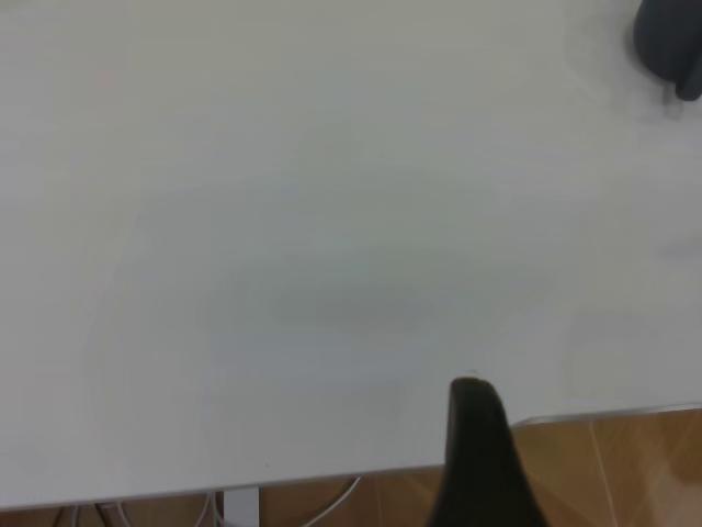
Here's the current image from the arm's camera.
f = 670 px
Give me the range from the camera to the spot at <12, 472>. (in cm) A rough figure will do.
46 cm
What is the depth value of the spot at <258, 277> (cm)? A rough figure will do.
52 cm
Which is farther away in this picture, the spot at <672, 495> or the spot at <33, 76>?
the spot at <672, 495>
